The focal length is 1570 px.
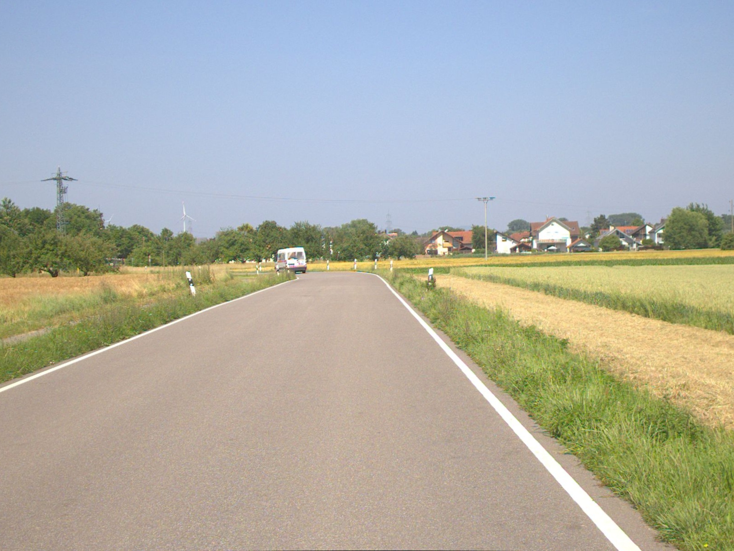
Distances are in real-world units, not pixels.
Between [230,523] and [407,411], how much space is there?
6172 millimetres

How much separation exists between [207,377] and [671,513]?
10582mm

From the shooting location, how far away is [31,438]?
517 inches

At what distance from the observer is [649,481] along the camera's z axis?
9545 mm

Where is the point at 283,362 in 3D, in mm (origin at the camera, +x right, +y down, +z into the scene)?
(-1097, 1137, 20717)

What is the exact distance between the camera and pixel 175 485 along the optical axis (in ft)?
33.0

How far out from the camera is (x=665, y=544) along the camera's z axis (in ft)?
26.6

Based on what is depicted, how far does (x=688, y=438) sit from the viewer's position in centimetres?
1065

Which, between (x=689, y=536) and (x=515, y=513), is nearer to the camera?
(x=689, y=536)

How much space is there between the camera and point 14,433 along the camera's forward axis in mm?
13677

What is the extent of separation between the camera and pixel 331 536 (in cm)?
834

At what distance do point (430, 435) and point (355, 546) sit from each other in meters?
4.84

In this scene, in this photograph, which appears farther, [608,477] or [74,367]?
[74,367]

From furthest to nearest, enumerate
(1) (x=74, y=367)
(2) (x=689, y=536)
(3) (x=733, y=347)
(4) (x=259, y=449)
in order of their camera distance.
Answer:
(3) (x=733, y=347) → (1) (x=74, y=367) → (4) (x=259, y=449) → (2) (x=689, y=536)

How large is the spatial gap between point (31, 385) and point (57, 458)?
7.40m

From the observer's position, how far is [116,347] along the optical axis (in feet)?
85.9

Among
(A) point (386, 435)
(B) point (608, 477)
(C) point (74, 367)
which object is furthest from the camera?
(C) point (74, 367)

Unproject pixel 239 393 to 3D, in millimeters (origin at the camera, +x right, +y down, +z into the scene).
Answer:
(-1332, 1219, 16417)

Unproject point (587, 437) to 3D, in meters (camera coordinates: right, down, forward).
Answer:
(1.67, 1.21, 11.88)

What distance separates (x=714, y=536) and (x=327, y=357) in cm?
1422

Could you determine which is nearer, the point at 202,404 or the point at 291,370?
the point at 202,404

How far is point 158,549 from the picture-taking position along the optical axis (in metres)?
7.86

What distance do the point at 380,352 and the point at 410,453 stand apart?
10949mm
